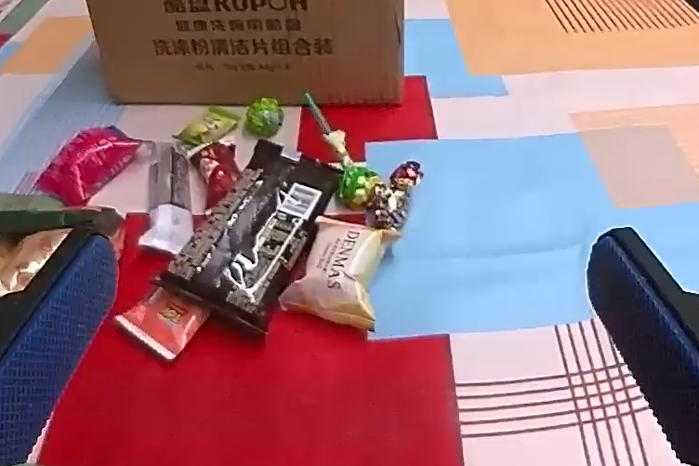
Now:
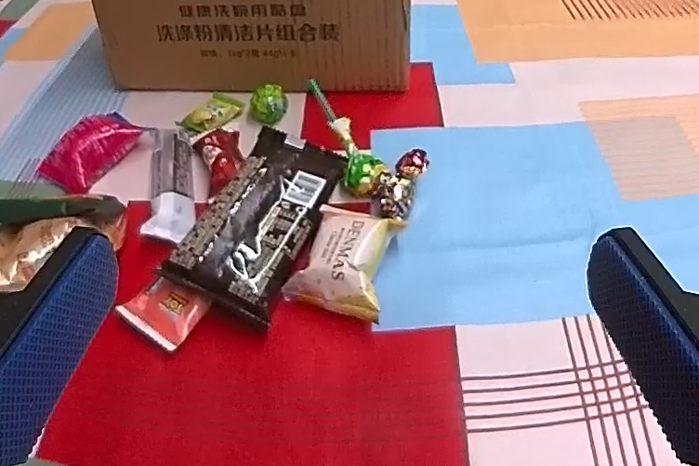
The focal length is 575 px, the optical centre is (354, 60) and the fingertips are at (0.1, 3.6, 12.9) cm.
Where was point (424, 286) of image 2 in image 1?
[419, 294]
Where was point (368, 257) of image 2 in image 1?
[363, 267]
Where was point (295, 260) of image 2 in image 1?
[291, 270]
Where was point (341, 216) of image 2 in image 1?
[337, 227]
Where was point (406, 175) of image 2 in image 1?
[400, 186]
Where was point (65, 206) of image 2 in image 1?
[64, 218]
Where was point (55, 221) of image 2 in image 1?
[54, 232]
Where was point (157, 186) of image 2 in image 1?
[155, 198]
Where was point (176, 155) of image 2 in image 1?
[173, 168]
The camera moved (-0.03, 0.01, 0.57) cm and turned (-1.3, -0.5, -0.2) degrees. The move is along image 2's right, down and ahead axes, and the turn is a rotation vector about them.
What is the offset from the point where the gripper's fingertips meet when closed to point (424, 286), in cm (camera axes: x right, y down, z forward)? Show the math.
In image 1: (419, 294)
Lens distortion: too large to triangulate
Estimated depth ~ 27.1 cm
Right of the camera ~ 3.5 cm
Down from the camera ~ 11.3 cm
From the fingertips = (right, down, depth) - fingertips = (3.5, 11.3, 27.1) - (0.1, 3.6, 12.9) = (3.4, 7.7, 14.2) cm
If I closed now, would that point be between the fingertips? no
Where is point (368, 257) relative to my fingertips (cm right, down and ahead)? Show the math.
In image 1: (363, 267)
Lens distortion: small
With the camera's turn undone = (363, 267) rotated by (1.3, 0.5, 0.2) degrees = (367, 252)
Disparity in y = 252 - 257 = -5 px, too small to triangulate
Estimated depth ~ 25.8 cm
Right of the camera ~ 0.7 cm
Down from the camera ~ 9.2 cm
From the fingertips = (right, down, depth) - fingertips = (0.7, 9.2, 25.8) - (0.1, 3.6, 12.9) = (0.6, 5.6, 12.9) cm
If I closed now, would that point be between the fingertips? no
